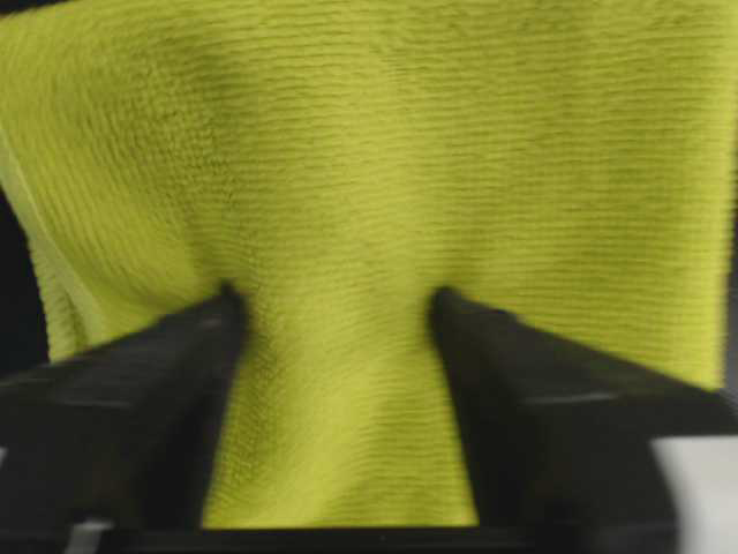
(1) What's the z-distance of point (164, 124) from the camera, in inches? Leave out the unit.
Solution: 5.5
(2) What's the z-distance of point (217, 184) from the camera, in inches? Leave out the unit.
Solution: 5.4
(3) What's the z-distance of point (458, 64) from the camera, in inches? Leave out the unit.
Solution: 5.6
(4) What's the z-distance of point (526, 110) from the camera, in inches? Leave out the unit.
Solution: 5.8
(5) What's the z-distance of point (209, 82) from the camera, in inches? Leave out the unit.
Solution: 5.3
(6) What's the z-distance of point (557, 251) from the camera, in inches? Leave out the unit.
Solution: 6.2
